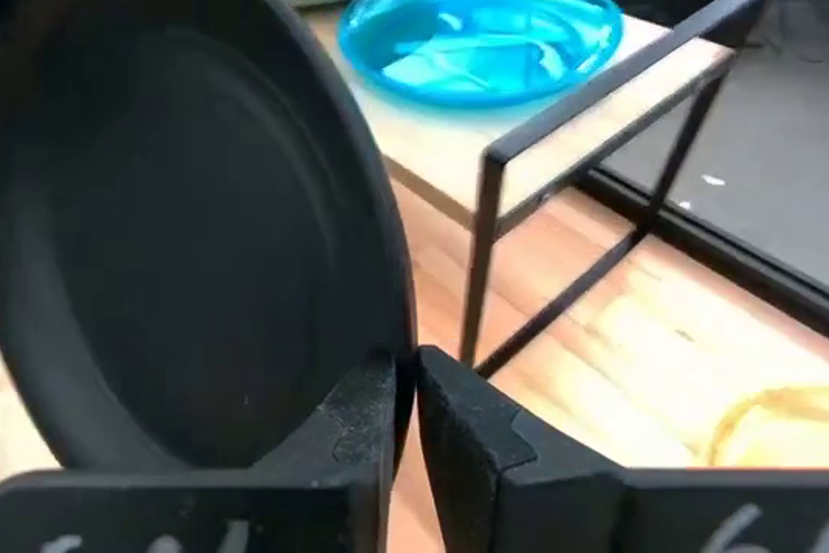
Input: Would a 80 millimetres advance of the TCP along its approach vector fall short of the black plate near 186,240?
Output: no
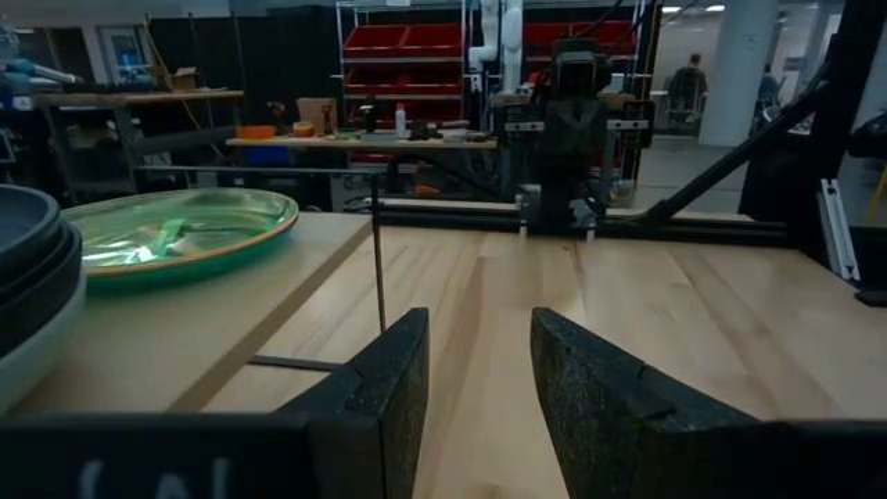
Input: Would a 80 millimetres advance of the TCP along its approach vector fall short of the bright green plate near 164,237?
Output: yes
